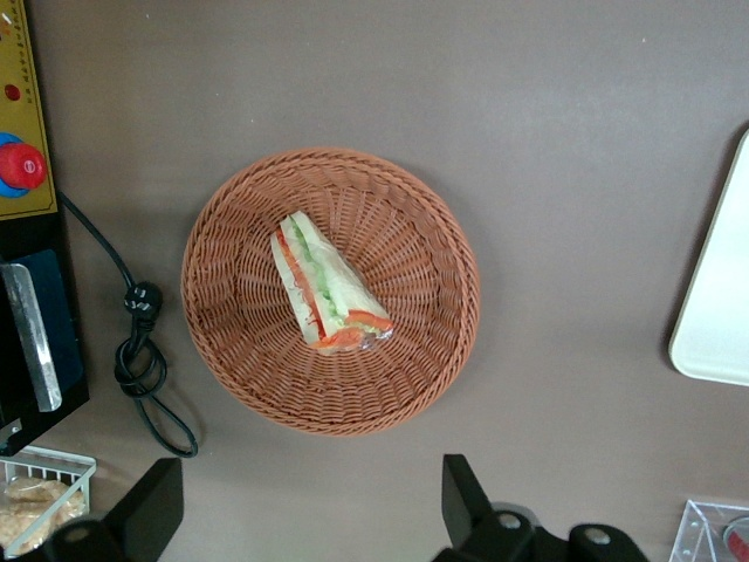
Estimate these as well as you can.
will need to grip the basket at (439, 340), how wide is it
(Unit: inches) about 11.4 in
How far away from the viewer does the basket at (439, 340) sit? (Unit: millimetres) about 463 mm
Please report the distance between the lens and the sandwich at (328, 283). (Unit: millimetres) about 418 mm
